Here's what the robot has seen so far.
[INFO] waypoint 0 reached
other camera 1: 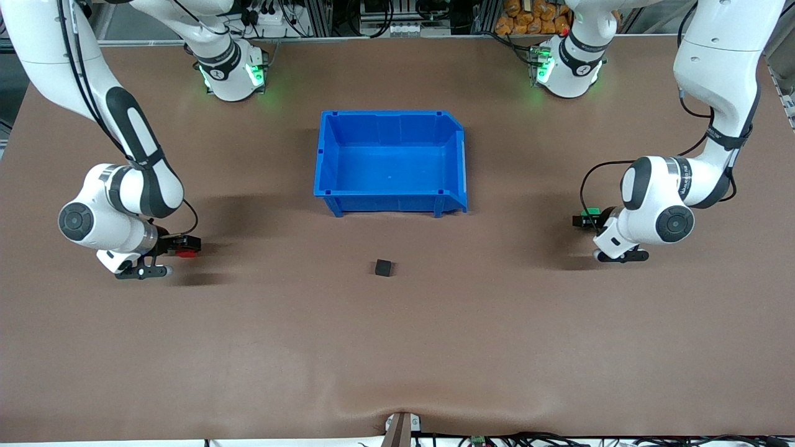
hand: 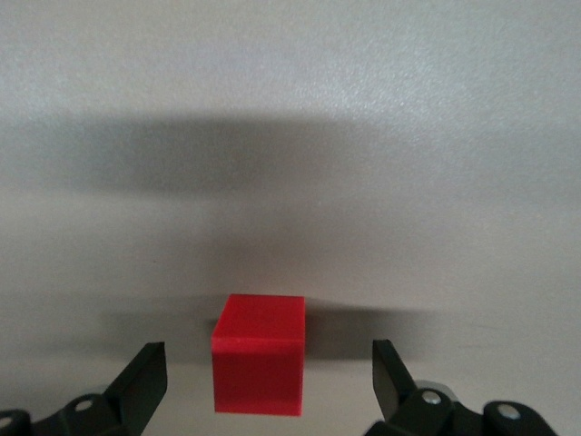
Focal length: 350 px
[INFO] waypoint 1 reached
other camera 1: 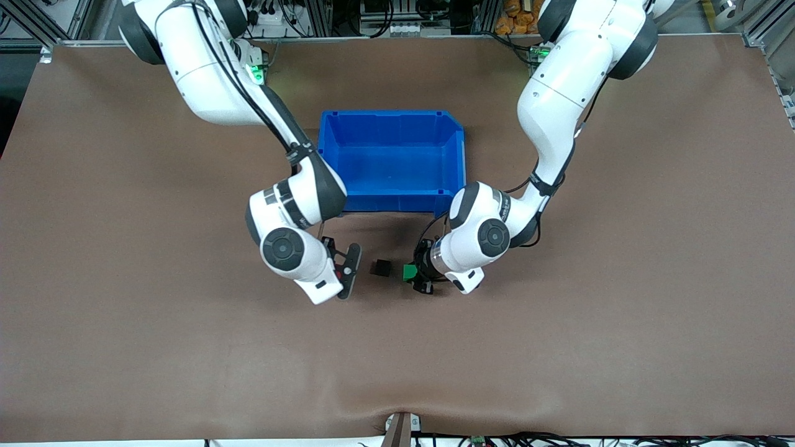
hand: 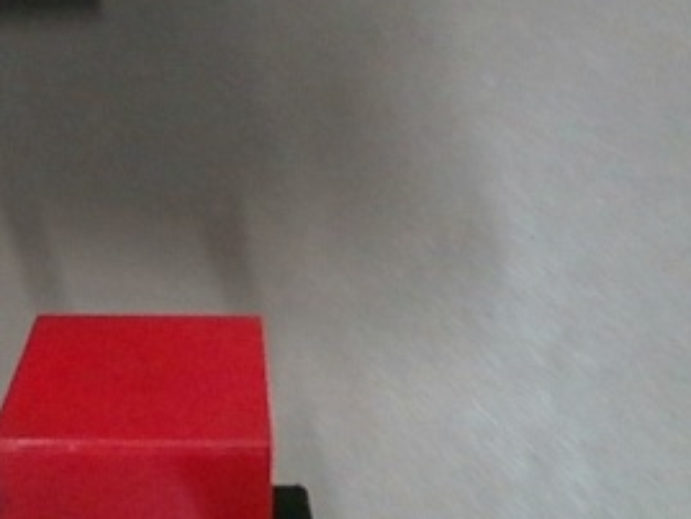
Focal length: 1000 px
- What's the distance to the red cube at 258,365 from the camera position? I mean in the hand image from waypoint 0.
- 13.2 cm
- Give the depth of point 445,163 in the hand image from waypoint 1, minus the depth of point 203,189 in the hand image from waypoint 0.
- 6.0 cm
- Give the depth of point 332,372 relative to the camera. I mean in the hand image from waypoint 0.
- 17.0 cm
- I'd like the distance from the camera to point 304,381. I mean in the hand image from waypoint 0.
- 17.2 cm
